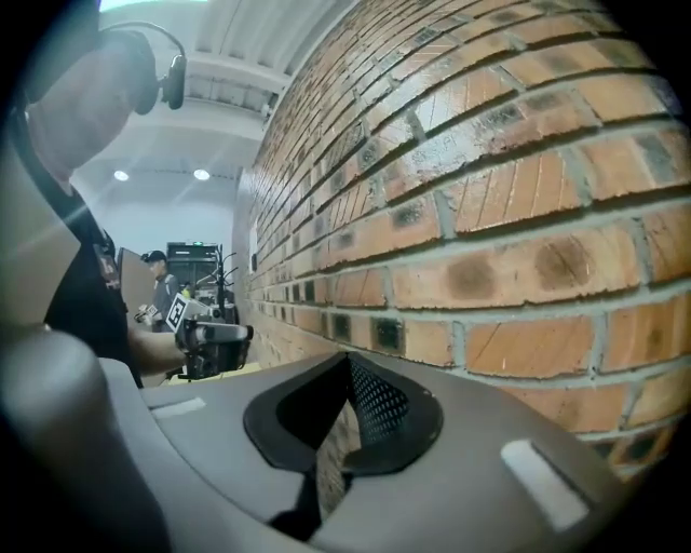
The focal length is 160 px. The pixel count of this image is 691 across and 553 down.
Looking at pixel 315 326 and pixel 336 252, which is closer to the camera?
pixel 336 252

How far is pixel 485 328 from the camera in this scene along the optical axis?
11.0 cm

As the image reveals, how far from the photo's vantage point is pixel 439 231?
14.2 centimetres

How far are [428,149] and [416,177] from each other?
35 millimetres

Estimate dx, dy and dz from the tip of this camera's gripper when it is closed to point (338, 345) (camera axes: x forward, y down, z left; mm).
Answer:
(160, 69, 8)

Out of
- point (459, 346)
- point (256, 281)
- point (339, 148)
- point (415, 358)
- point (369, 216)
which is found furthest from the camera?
point (256, 281)

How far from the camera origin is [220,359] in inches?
9.02

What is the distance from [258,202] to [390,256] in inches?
38.45

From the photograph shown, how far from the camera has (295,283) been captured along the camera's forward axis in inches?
15.86

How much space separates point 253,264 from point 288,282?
0.603 metres

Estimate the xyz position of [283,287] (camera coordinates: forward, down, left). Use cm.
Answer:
(47.7, 4.2, 19.5)

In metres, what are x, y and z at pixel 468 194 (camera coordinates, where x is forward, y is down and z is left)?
(0.118, -0.071, -0.108)

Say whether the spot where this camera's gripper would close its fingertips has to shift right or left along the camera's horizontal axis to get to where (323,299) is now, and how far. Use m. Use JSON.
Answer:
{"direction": "left", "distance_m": 0.038}

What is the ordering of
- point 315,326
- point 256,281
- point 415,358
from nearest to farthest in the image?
point 415,358 → point 315,326 → point 256,281

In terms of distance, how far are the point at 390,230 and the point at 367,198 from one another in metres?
0.064

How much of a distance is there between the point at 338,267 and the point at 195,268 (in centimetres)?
626.1

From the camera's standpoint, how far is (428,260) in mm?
152

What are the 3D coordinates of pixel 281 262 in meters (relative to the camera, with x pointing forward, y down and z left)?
(0.487, -0.035, 0.207)

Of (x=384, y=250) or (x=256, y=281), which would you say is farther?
(x=256, y=281)

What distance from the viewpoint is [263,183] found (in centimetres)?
76.8

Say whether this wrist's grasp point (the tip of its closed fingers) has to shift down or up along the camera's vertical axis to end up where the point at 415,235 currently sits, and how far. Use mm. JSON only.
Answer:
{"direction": "up", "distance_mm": 93}

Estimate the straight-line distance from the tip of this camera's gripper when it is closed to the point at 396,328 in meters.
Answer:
0.099

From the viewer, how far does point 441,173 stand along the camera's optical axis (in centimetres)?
13.4

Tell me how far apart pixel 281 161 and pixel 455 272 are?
27.63 inches

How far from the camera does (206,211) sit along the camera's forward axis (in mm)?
3879

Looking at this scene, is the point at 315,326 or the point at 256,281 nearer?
the point at 315,326

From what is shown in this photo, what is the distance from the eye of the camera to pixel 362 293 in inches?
8.79
